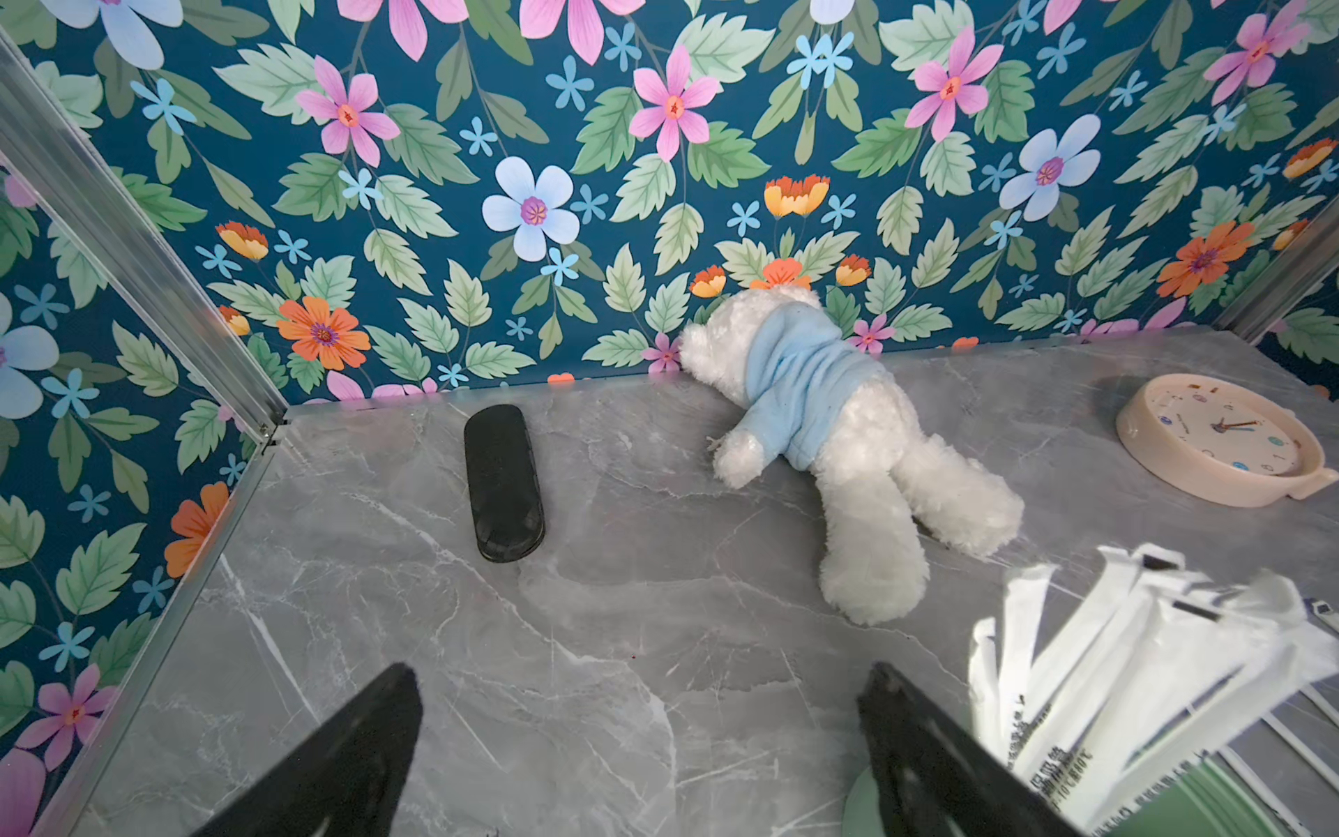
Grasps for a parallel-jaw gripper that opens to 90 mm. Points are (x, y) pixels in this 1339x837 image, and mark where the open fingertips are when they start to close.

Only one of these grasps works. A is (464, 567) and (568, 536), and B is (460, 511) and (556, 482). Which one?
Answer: B

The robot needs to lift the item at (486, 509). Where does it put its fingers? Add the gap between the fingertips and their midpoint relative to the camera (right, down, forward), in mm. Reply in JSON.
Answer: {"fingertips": [[464, 498], [549, 473]], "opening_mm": 80, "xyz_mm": [-133, 57, 446]}

